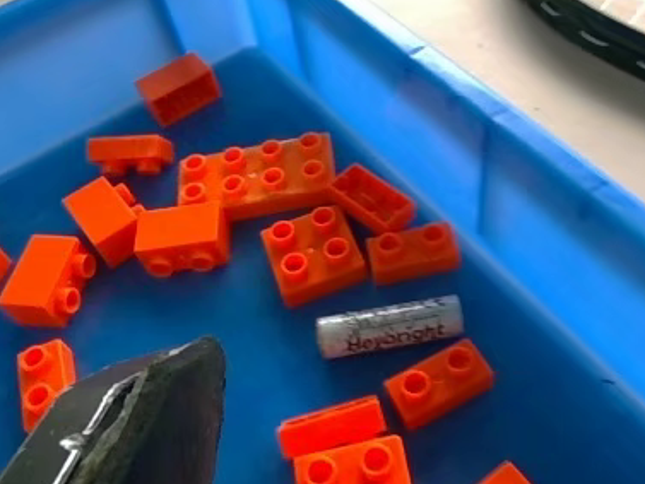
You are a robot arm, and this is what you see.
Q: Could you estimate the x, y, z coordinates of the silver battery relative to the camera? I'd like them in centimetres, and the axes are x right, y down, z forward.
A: 1.1, 1.0, 20.5
